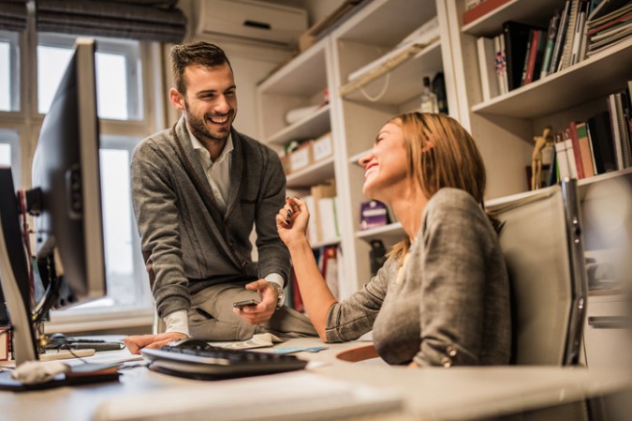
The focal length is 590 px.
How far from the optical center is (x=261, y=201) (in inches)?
74.8

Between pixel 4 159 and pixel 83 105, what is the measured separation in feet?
10.0

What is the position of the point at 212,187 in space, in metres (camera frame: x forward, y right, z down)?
(1.78, -0.31, -0.07)

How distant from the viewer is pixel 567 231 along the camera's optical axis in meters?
0.83

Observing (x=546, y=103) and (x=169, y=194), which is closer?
(x=169, y=194)

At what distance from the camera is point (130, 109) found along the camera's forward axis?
3.85 m

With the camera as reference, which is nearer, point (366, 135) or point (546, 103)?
point (546, 103)

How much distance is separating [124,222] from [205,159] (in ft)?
6.97

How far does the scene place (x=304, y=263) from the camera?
1.47m

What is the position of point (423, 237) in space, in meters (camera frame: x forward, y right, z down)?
(0.88, 0.16, 0.04)

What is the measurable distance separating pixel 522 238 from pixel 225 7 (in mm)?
3107

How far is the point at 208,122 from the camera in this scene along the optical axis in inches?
69.6

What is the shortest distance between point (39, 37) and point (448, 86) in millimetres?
2613

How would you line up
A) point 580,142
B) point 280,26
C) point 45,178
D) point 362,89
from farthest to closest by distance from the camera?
point 280,26, point 362,89, point 580,142, point 45,178

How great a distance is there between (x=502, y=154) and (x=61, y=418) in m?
2.17

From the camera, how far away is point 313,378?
578mm

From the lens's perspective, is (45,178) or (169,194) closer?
(45,178)

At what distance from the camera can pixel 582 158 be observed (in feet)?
6.76

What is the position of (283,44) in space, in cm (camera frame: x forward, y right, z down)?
(396, -22, -111)

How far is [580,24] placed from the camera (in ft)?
6.73

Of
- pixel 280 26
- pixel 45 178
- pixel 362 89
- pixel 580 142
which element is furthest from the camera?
pixel 280 26

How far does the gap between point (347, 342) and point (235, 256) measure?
0.56 meters

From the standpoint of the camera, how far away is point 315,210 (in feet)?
11.1
